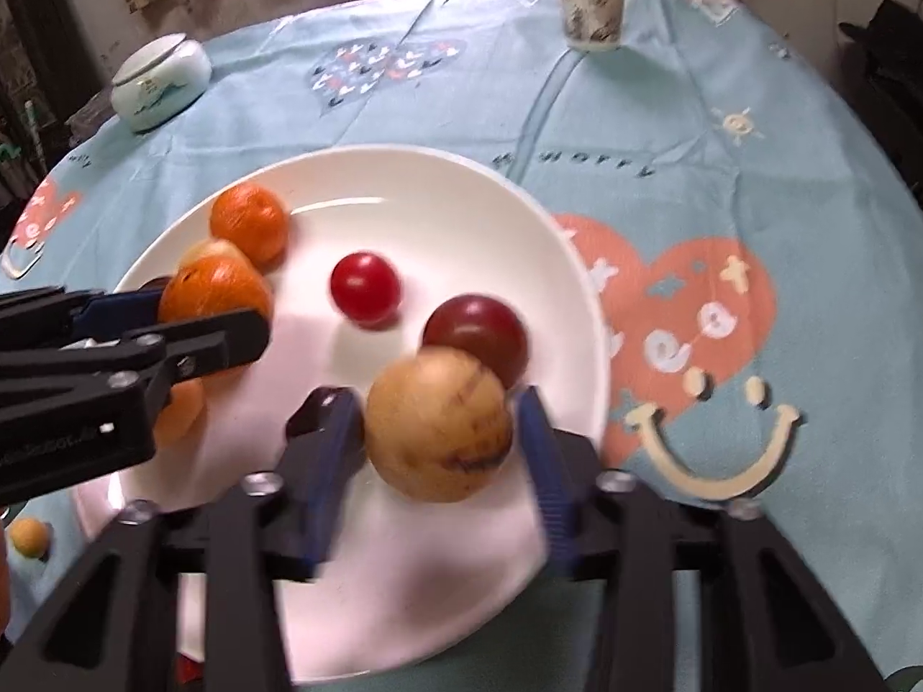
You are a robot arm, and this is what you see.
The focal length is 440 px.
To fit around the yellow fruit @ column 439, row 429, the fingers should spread 1.4 inches.
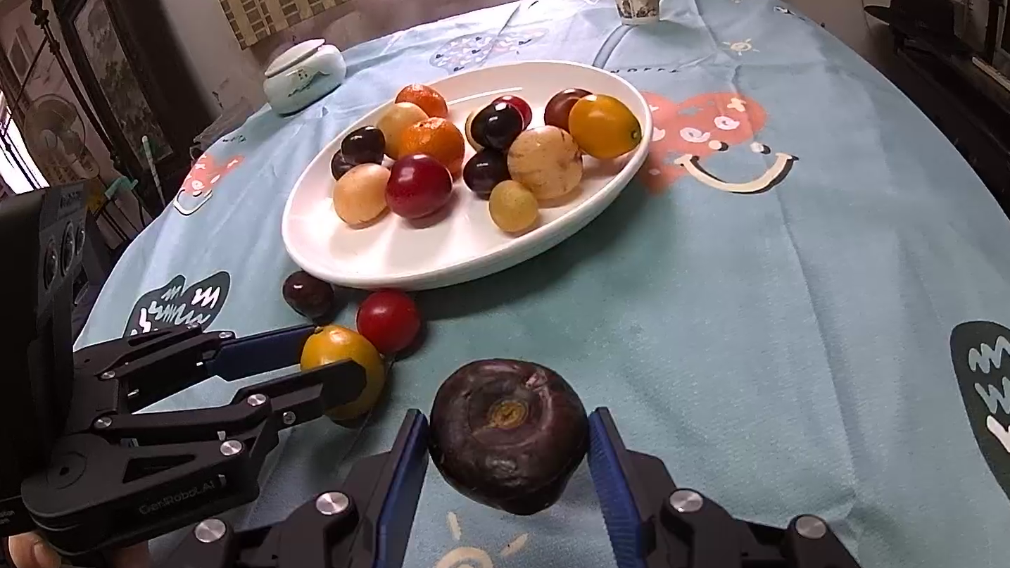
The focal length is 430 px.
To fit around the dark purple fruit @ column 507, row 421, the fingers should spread 1.7 inches.
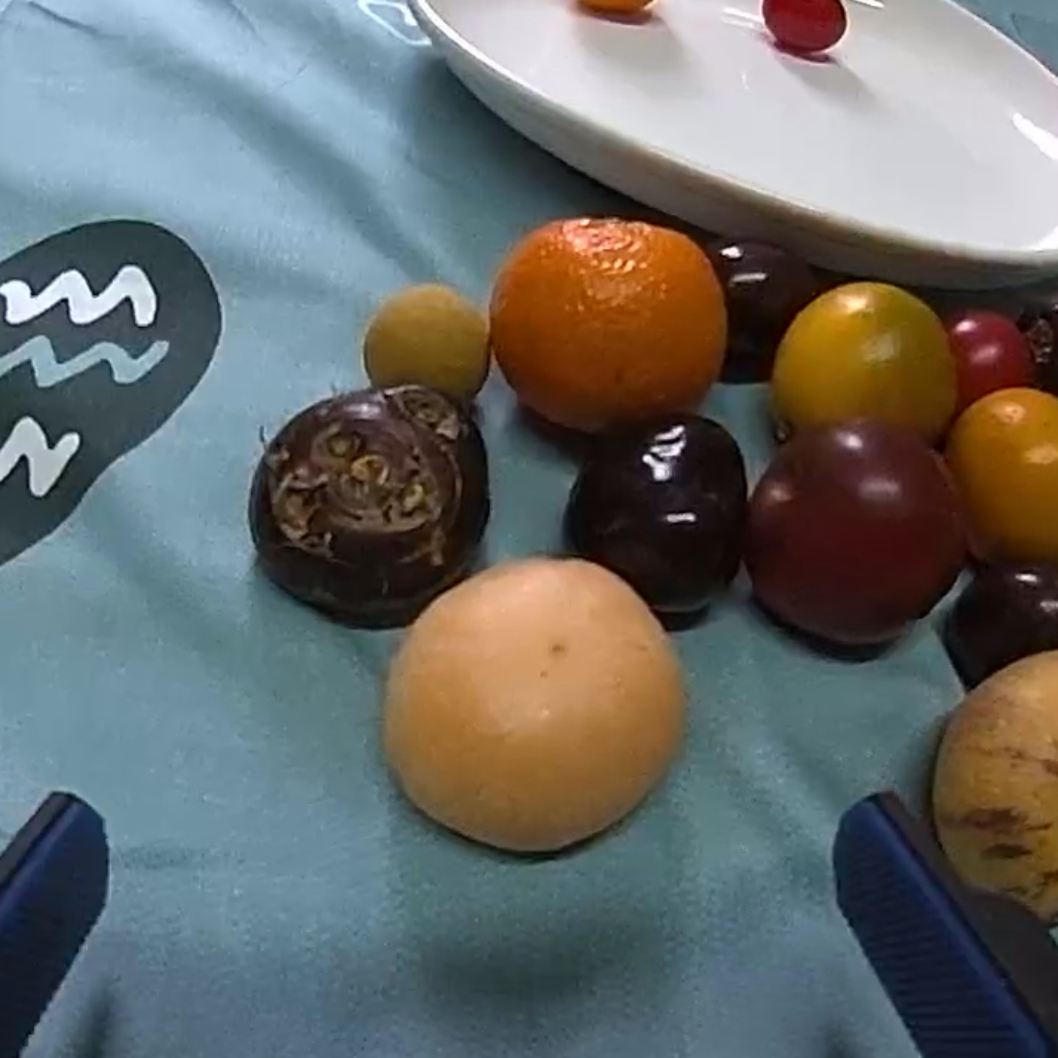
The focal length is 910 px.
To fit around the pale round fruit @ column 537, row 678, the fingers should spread 1.7 inches.
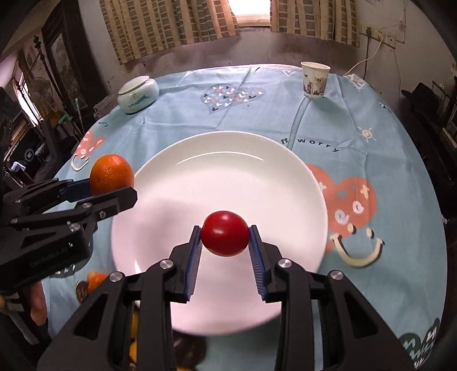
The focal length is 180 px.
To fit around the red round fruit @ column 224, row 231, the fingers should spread 1.2 inches.
